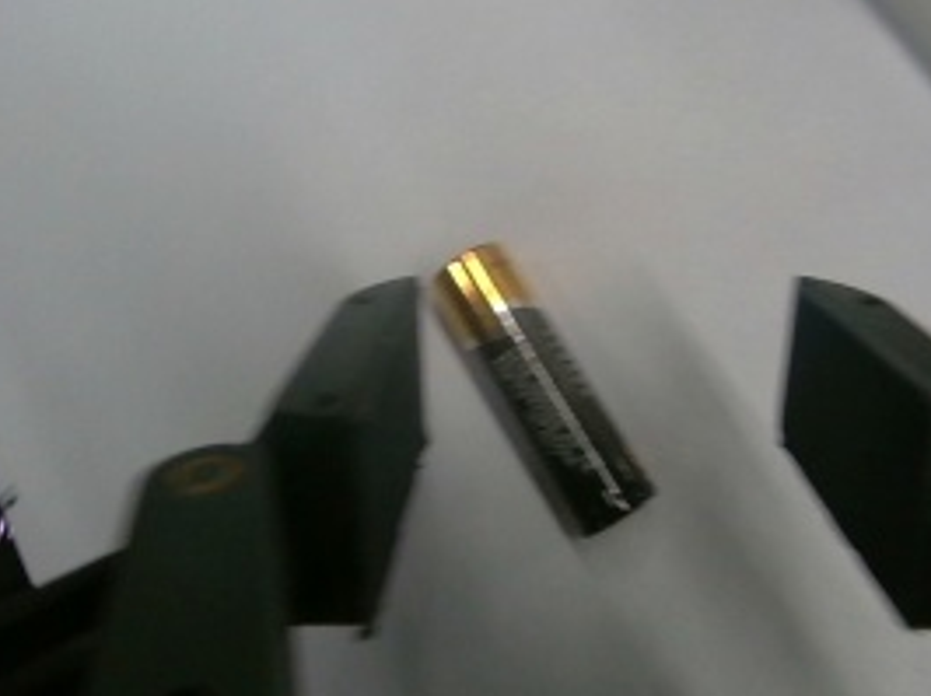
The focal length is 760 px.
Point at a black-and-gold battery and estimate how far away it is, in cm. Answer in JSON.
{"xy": [593, 484], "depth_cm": 11.9}
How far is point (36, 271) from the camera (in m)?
0.142
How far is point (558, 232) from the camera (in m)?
0.138
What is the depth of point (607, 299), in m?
0.134
